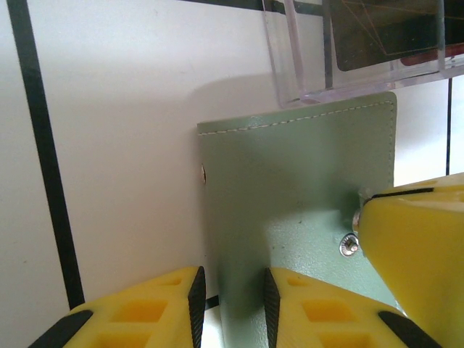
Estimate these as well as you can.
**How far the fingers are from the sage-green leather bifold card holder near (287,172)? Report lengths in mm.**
39 millimetres.

